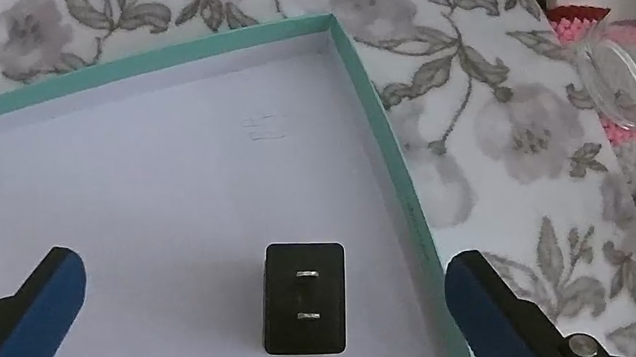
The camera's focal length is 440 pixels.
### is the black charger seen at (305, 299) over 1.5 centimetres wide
Yes.

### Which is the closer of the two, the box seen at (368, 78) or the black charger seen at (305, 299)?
The black charger is closest.

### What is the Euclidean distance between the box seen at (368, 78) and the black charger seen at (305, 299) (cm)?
I'd say 10.4 centimetres.

